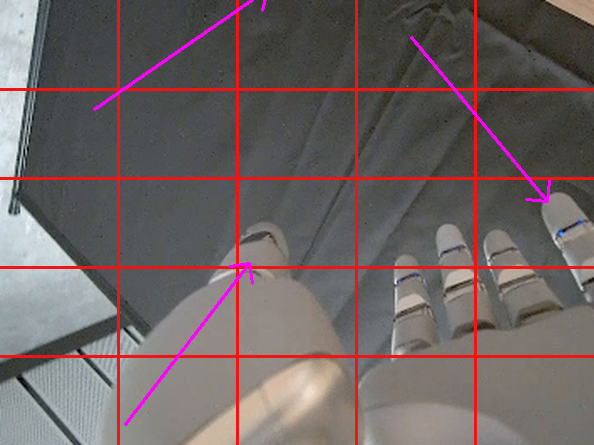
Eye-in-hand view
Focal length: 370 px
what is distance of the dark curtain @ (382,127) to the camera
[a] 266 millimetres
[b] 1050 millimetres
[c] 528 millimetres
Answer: c
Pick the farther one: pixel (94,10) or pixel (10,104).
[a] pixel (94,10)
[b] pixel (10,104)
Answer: b
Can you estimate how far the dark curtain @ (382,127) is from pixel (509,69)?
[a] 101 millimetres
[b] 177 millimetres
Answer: b
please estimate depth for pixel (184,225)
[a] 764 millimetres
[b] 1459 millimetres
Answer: a
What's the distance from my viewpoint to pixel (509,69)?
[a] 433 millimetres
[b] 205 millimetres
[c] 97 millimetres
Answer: a
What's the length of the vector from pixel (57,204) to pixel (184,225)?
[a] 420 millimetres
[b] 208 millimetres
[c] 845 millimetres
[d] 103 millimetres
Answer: a
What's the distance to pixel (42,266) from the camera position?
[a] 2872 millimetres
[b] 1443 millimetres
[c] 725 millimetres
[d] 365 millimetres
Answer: b
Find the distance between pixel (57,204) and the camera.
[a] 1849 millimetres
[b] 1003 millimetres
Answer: b
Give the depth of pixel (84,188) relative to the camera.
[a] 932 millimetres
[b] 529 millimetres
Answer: a
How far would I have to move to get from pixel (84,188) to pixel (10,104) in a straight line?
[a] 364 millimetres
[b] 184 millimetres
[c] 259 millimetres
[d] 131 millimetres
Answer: a
